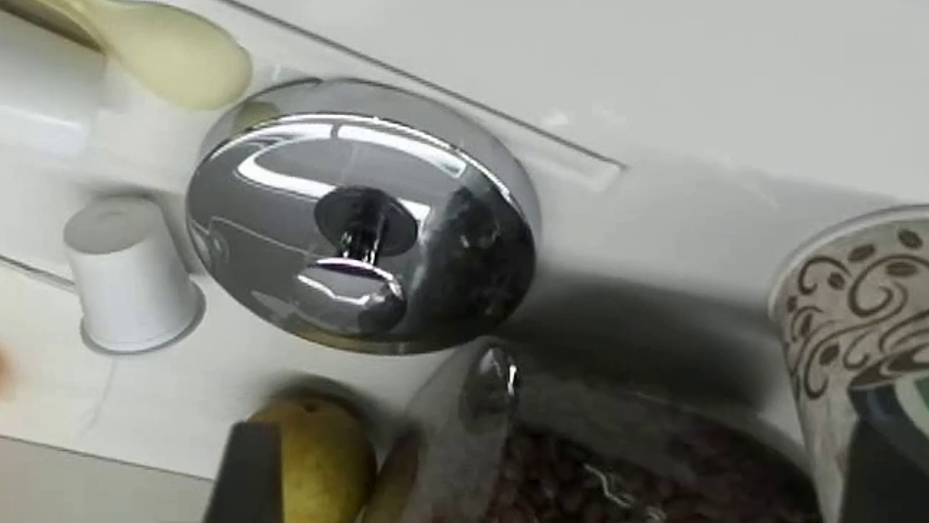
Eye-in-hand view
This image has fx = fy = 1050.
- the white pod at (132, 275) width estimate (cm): 4
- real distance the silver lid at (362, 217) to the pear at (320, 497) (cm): 14
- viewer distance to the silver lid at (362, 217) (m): 0.36
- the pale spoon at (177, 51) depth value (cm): 34
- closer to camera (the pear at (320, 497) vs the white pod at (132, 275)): white pod
